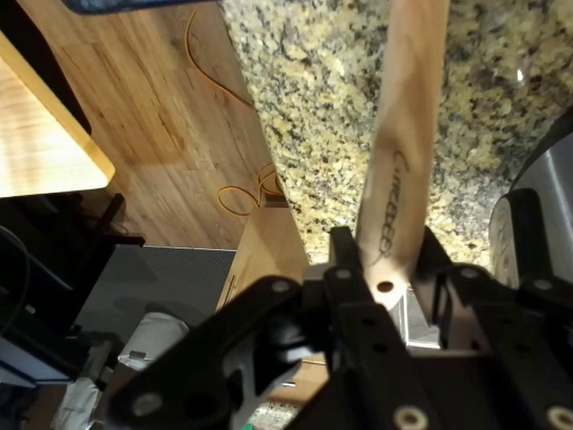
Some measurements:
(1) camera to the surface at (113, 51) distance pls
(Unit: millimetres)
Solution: about 1479 mm
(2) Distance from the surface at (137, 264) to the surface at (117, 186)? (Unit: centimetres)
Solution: about 72.6 cm
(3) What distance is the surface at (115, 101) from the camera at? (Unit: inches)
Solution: about 65.3 in
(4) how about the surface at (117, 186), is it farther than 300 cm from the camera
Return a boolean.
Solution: false
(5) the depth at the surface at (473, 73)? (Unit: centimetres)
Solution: about 30.2 cm
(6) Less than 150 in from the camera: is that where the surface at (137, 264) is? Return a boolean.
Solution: true
